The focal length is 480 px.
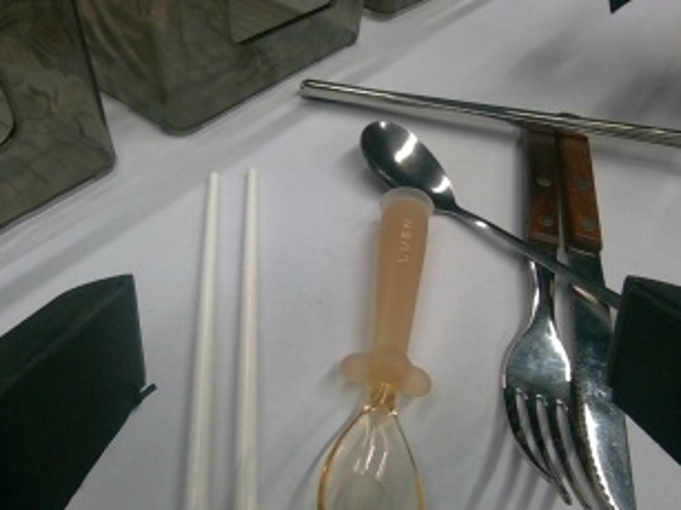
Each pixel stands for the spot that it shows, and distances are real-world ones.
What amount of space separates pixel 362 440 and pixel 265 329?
4.8 cm

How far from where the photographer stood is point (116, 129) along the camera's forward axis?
219 millimetres

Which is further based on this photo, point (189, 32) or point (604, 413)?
point (189, 32)

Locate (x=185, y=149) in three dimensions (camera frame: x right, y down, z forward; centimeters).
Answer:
(-7.0, -4.7, 21.5)

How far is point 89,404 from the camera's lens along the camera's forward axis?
2.78 inches

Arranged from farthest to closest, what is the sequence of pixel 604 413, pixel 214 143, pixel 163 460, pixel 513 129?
pixel 513 129 > pixel 214 143 > pixel 604 413 > pixel 163 460

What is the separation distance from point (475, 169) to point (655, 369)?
0.17 metres

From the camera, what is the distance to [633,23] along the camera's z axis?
0.38 metres

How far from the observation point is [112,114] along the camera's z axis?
225mm

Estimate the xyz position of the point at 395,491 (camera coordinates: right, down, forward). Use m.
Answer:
(0.015, 0.064, 0.131)

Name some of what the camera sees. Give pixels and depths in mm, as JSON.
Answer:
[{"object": "amber plastic spoon", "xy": [398, 284], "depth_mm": 162}, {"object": "wood-handled fork", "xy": [535, 371], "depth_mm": 158}]

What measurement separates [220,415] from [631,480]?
11.9 cm

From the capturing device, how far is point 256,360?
151 millimetres

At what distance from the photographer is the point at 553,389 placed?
154 millimetres

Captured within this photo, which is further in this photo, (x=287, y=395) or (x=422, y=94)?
(x=422, y=94)

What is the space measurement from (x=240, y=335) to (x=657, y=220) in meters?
0.20

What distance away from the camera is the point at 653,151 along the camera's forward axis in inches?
10.35

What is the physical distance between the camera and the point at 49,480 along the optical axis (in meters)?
0.06
